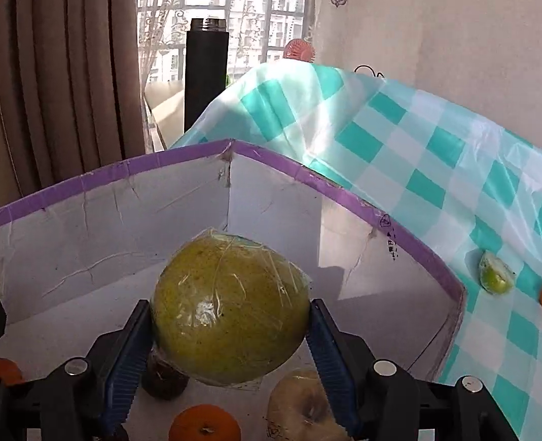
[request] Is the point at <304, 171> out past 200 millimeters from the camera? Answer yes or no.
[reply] Yes.
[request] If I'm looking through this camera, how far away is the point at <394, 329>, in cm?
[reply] It's about 21.5 centimeters away.
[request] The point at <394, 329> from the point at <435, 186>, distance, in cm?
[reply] Roughly 26.5 centimeters.
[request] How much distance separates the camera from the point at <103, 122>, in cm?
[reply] Its depth is about 64.7 centimeters.
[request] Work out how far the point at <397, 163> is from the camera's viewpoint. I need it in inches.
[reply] Maybe 16.1 inches.
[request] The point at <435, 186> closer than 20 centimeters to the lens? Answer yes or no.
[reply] No.
